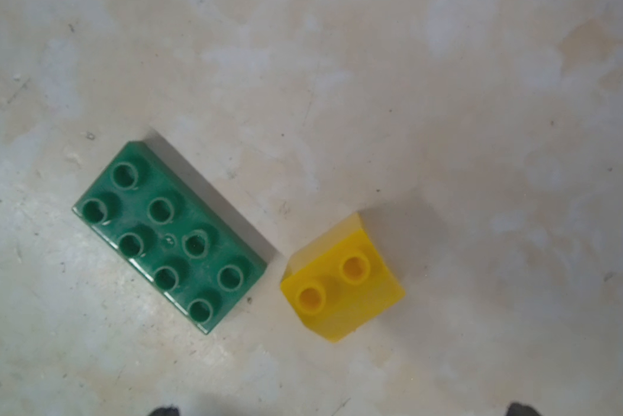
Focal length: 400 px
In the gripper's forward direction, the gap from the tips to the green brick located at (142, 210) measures 5.8 centimetres.
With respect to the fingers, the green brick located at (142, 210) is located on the left.
